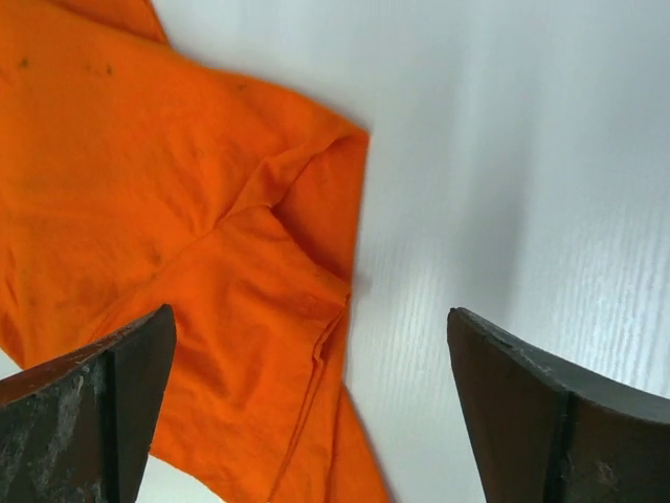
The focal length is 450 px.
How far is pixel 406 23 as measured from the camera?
0.714ft

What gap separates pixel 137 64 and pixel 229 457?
244mm

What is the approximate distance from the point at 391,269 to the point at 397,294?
1.3 centimetres

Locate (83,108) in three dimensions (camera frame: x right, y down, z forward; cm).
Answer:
(-16.4, -9.3, 28.9)

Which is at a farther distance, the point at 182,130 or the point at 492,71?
the point at 182,130

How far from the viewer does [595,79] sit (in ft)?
0.63

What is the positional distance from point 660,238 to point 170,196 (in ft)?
0.82

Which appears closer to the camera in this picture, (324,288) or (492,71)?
(492,71)

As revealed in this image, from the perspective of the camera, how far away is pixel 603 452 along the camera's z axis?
6.9cm

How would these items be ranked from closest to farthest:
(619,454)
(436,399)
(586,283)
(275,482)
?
1. (619,454)
2. (586,283)
3. (436,399)
4. (275,482)

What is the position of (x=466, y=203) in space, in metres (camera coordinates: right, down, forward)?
(0.062, -0.022, 0.216)

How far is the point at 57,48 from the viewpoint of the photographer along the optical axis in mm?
292

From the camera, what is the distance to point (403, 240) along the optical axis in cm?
22.8

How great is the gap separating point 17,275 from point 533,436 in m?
0.36

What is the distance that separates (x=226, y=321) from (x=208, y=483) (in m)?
0.11

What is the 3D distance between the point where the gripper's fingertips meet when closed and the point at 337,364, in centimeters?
10.3

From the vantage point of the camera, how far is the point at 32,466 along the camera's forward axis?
0.07 m

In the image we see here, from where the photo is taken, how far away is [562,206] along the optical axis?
0.661 ft

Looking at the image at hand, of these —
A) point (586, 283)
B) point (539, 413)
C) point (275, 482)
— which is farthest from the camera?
point (275, 482)

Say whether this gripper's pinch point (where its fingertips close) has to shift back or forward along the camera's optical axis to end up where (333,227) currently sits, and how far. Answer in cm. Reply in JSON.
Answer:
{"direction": "forward", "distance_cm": 9.1}

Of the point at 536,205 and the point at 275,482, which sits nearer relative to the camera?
the point at 536,205

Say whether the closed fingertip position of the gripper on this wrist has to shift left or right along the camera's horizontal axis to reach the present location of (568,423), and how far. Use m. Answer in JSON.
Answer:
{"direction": "right", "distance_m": 0.049}

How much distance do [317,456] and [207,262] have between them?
4.96 inches

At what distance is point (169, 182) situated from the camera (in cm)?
26.9

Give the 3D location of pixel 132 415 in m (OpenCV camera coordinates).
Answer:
(-0.051, 0.041, 0.111)

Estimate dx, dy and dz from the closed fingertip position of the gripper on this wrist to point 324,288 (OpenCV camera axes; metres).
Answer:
(0.002, -0.002, 0.089)

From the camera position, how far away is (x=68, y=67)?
11.41 inches
